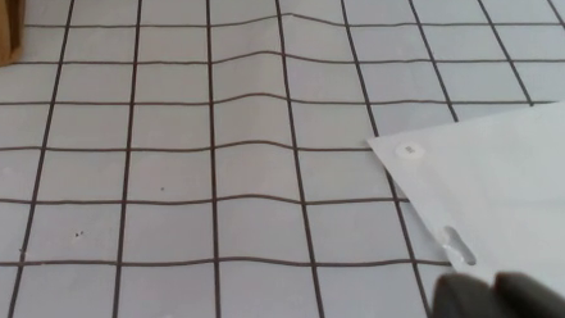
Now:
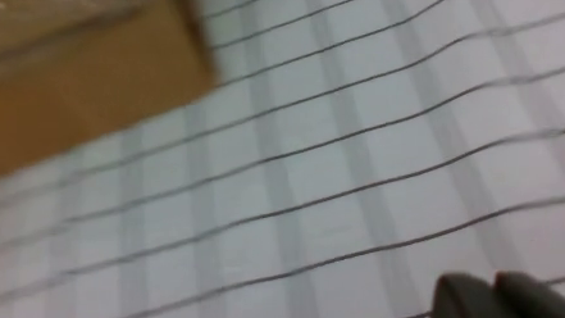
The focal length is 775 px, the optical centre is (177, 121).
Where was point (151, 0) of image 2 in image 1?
out of view
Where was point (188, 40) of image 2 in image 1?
[5, 5]
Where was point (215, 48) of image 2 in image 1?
[31, 26]
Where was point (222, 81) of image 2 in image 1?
[25, 59]
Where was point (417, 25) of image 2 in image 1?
[225, 69]
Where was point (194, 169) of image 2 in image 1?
out of view
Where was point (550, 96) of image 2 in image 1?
[315, 170]
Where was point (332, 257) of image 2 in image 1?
[73, 259]
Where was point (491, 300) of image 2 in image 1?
on the gripper
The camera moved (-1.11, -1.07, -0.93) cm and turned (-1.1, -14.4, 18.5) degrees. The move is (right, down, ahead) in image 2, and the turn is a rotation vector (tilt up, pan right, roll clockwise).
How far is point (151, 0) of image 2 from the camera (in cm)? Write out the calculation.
Same point in image 1: out of view, so can't triangulate
Depth by eye: about 46.2 cm
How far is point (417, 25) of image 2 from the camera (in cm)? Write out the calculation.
Same point in image 1: (225, 69)
Lens distortion: small
Corrected for the turn = (225, 69) rotated by (1.1, 14.4, -18.5) degrees = (402, 6)
Disparity in y = 6 - 25 = -19 px
Pixels from centre = 6 - 121 = -115 px
Depth = (focal length * move down - pixels from centre * move ahead) / disparity = (775 * (-1.07) - (-115) * (-0.93)) / (-19) = (-829.25 - 106.95) / (-19) = -936.2 / (-19) = 49.3 cm
